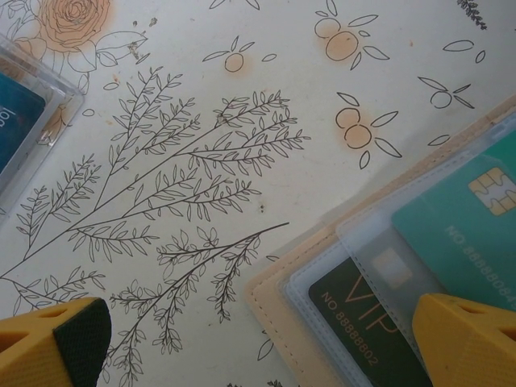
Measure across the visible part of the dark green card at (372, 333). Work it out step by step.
Actual size ≈ 1.7 cm
Edge pixels: (347, 350), (392, 321)
Apparent size = √((392 - 347)² + (350 - 321)²) = 54 px
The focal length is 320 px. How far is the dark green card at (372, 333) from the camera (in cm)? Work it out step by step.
Distance from the camera = focal length · actual size / apparent size = 320 · 1.7 / 54 = 10.1 cm
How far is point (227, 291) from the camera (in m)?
0.119
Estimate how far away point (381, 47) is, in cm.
11.9
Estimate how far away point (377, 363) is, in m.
0.100
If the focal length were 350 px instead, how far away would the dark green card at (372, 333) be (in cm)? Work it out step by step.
Distance from the camera = focal length · actual size / apparent size = 350 · 1.7 / 54 = 11.0 cm
